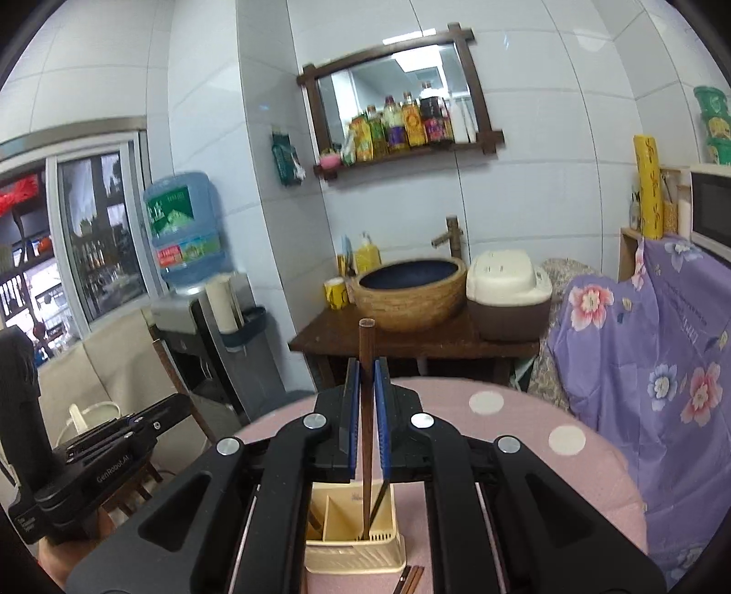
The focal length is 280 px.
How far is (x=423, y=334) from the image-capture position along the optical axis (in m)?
0.80

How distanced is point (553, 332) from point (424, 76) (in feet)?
3.36

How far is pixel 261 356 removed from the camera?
102.8cm

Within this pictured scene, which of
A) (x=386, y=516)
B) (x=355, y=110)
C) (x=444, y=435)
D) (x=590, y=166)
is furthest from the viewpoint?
(x=355, y=110)

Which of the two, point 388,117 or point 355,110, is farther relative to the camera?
point 355,110

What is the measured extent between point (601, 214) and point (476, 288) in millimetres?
739

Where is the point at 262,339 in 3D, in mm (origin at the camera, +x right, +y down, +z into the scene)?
(-407, 174, 1040)

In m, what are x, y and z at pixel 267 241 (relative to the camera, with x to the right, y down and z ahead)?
(-0.327, -0.177, 0.884)

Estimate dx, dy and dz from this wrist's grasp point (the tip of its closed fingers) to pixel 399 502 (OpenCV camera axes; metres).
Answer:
(0.048, 0.272, 0.202)

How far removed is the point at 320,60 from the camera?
0.93 meters

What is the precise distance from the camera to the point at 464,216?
1.01 meters

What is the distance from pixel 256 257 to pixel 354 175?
0.53 metres

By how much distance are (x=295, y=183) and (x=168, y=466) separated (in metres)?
1.26

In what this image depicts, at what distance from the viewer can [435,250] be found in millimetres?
1103

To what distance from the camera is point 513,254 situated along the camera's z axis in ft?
2.42

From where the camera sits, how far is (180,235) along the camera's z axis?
2.461 ft

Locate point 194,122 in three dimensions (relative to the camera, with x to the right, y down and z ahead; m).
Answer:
(-0.686, -0.691, 0.809)

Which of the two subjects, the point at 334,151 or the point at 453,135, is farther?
the point at 334,151

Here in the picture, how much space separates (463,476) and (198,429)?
53.10 inches

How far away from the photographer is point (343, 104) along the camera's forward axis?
100.1 centimetres

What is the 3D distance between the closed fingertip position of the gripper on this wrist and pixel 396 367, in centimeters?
96.0

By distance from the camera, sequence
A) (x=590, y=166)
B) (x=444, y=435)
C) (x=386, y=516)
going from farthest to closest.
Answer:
(x=590, y=166) → (x=386, y=516) → (x=444, y=435)

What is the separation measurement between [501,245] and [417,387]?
708 mm

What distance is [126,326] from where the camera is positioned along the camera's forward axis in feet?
2.52

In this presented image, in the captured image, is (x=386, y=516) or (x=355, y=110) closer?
(x=386, y=516)

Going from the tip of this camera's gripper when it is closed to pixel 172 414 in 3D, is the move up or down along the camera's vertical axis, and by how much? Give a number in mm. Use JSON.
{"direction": "down", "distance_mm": 45}

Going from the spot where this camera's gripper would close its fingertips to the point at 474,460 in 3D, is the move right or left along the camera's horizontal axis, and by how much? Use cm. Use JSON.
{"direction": "right", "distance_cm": 3.0}
